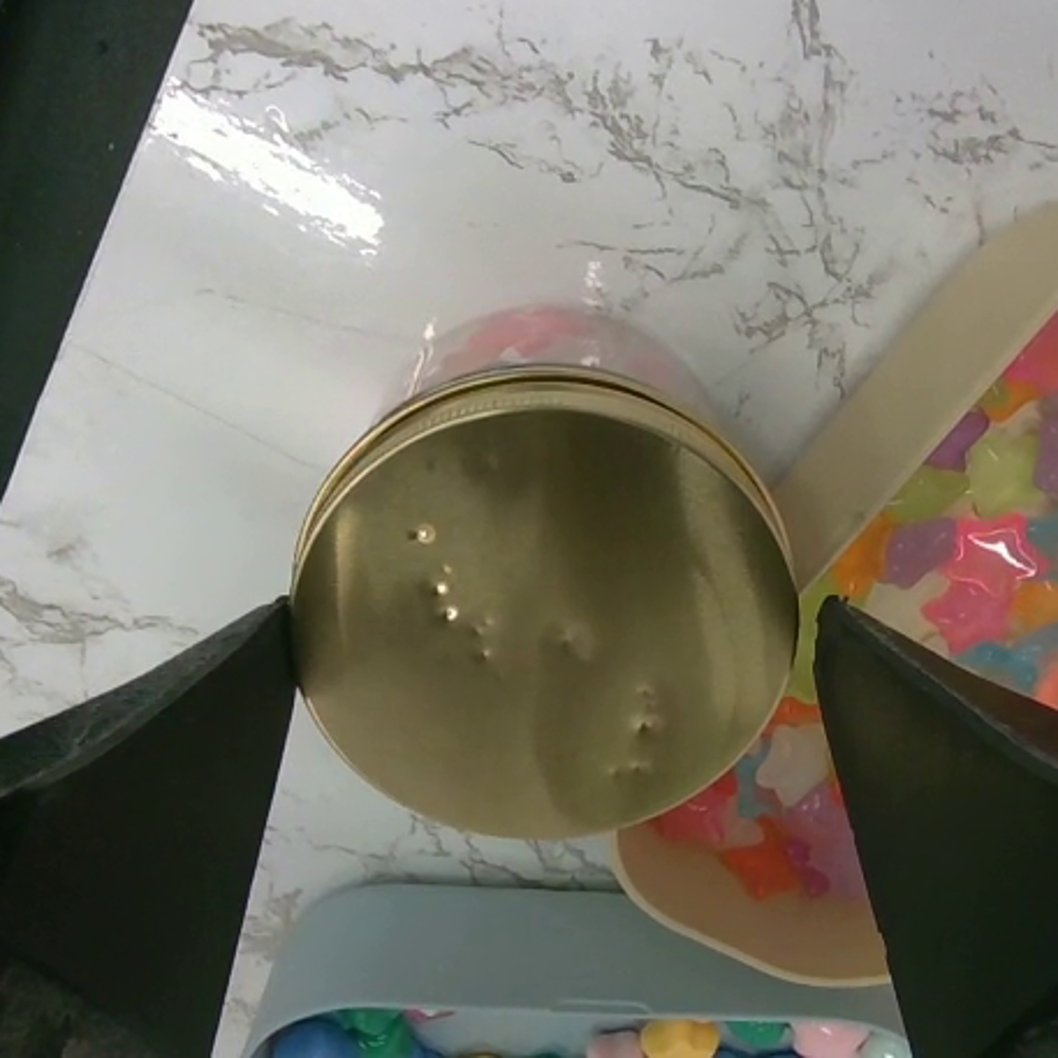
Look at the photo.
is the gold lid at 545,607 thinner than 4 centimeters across no
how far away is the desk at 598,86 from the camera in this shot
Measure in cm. around 17.4 centimeters
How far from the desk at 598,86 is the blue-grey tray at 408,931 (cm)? around 21.6 centimeters
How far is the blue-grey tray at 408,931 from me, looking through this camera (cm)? around 24.6 centimeters
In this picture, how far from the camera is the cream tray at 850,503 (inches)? around 6.7 inches
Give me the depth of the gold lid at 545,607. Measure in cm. around 13.6 centimeters
